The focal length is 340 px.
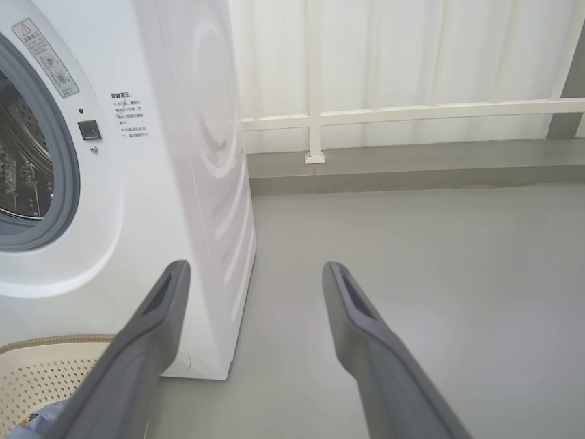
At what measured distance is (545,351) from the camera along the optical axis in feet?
2.059

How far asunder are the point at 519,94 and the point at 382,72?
0.443 meters

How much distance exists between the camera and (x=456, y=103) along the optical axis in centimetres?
116.5

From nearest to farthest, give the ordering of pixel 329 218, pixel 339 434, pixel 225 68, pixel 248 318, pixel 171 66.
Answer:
1. pixel 171 66
2. pixel 339 434
3. pixel 225 68
4. pixel 248 318
5. pixel 329 218

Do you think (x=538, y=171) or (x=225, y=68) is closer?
(x=225, y=68)

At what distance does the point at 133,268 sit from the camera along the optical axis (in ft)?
1.406

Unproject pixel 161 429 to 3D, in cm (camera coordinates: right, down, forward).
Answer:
(-20.5, 33.1, 50.4)

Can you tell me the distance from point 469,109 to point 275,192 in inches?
26.19

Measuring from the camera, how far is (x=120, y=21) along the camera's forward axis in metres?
0.279

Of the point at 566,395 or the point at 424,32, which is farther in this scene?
the point at 424,32

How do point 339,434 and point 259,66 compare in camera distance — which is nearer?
point 339,434

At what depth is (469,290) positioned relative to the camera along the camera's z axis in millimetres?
764

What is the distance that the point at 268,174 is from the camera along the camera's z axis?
117.3 cm

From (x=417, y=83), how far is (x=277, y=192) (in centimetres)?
57.7

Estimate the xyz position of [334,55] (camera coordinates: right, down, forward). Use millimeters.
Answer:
(133, -526, 1099)

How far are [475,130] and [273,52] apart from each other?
776mm

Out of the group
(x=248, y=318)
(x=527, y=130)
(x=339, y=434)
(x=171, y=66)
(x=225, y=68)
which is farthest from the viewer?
(x=527, y=130)

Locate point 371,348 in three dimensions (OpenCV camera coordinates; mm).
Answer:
(17, 29, 78)

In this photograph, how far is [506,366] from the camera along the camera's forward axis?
0.605 meters

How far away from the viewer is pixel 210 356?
0.520 m

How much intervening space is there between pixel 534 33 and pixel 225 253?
1140 mm

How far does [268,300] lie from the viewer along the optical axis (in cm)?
75.4

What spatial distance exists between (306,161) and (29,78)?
37.62 inches
